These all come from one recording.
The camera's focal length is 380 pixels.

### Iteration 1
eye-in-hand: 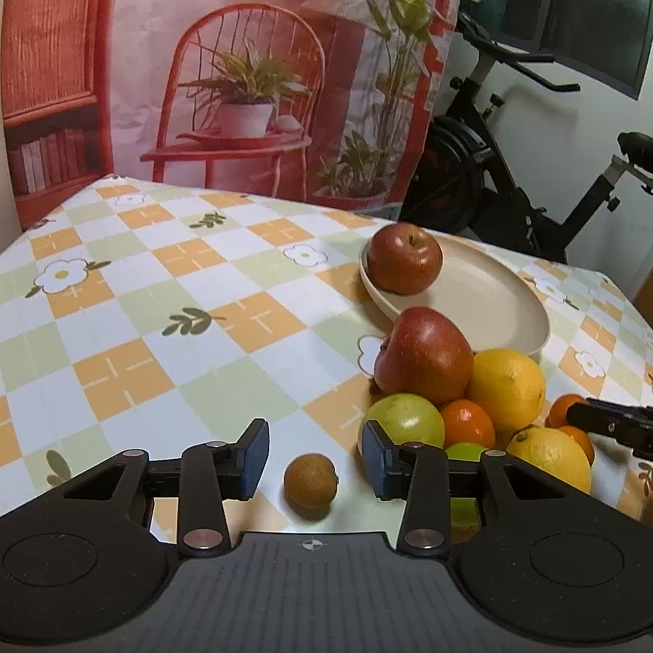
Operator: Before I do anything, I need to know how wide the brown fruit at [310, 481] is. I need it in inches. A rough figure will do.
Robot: approx. 1 inch

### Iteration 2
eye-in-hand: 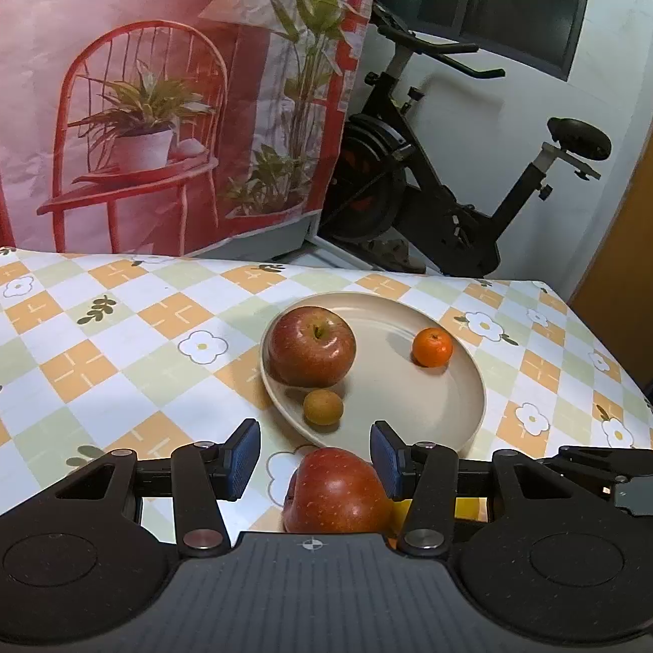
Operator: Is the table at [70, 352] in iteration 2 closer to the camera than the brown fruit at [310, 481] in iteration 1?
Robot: no
